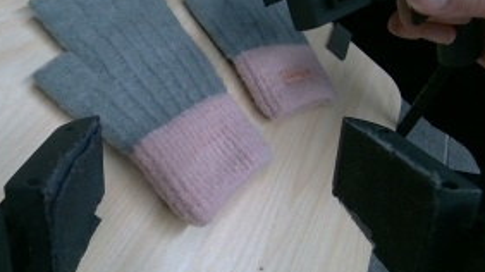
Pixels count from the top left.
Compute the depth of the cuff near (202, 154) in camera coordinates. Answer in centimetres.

19.9 centimetres.

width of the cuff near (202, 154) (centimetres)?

5.1 centimetres.

